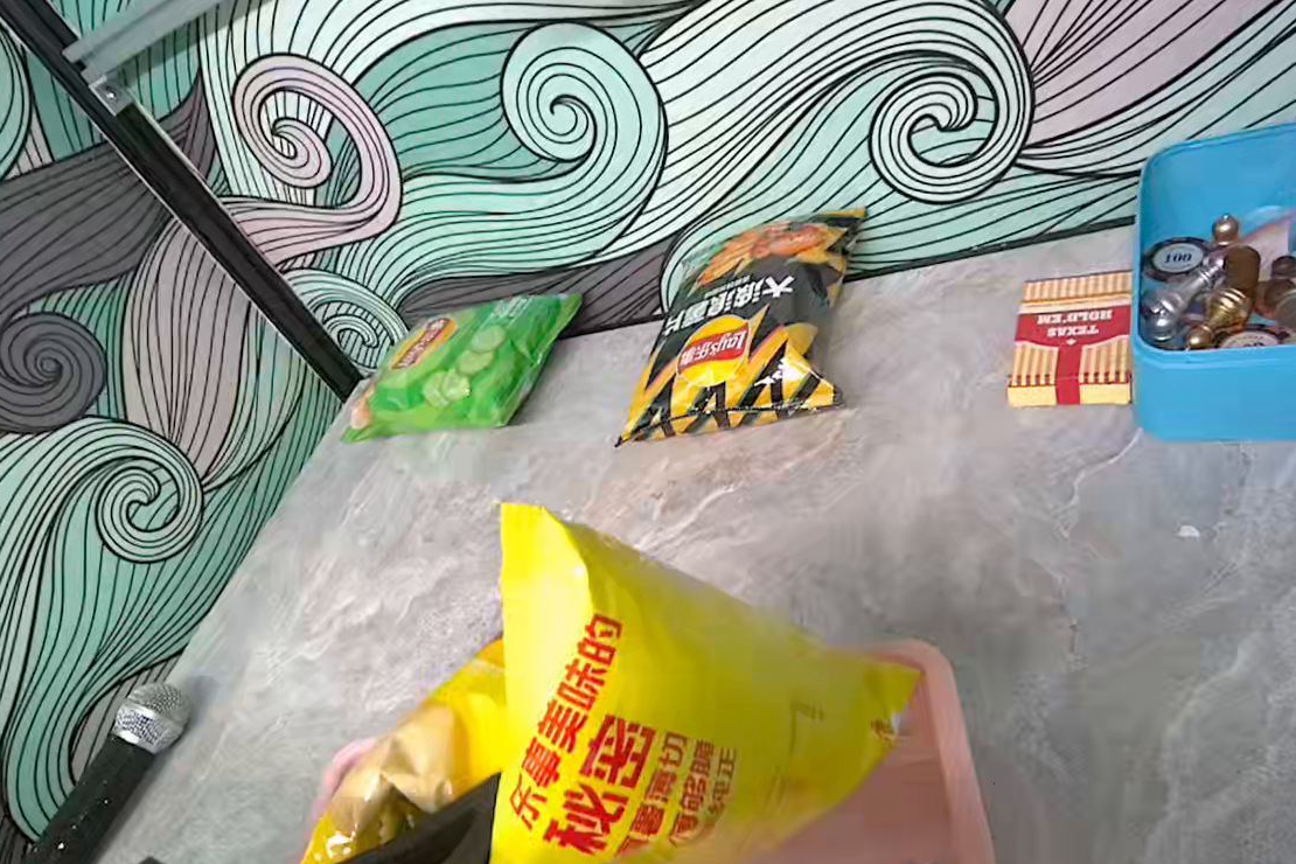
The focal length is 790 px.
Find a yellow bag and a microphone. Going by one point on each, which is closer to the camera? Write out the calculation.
Yellow bag: at (443, 751), depth ≈ 23.0 cm
Microphone: at (154, 712), depth ≈ 63.6 cm
Depths: 23.0 < 63.6
Closer to the camera: yellow bag
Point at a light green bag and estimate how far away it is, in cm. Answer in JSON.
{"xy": [458, 376], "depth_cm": 72.8}
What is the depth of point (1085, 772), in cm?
35.2
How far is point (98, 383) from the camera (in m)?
0.765
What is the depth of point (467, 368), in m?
0.729
